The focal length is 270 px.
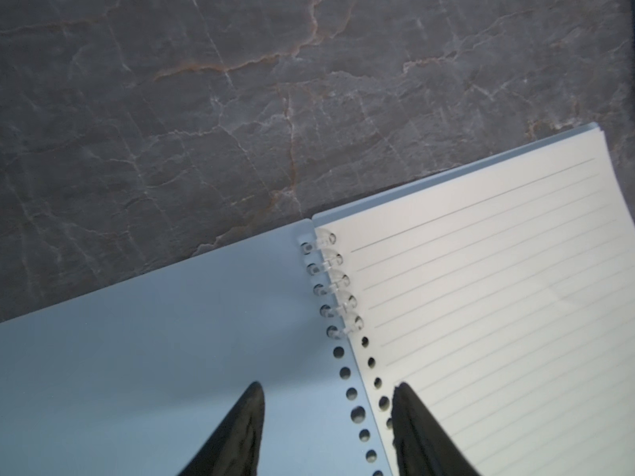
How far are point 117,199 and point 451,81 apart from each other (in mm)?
175

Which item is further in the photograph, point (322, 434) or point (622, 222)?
point (622, 222)

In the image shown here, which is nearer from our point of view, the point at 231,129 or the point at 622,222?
the point at 231,129

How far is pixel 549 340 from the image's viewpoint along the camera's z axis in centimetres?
13.9

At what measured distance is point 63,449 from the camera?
113mm

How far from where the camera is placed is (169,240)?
123mm

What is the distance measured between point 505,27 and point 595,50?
0.206 feet

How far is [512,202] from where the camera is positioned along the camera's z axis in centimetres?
14.2

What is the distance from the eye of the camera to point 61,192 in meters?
0.119

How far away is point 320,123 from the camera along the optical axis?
0.439 ft

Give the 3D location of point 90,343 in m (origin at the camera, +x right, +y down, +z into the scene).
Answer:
(-0.095, 0.042, 0.117)

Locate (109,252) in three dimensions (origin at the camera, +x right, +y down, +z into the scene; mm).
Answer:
(-89, 6, 120)

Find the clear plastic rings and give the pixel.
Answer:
[329,285]

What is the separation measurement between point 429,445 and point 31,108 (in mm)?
188

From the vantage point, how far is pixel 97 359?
0.117m

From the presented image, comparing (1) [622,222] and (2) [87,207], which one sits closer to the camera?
(2) [87,207]

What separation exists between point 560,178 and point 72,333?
254mm

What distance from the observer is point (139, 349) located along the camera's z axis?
0.119m
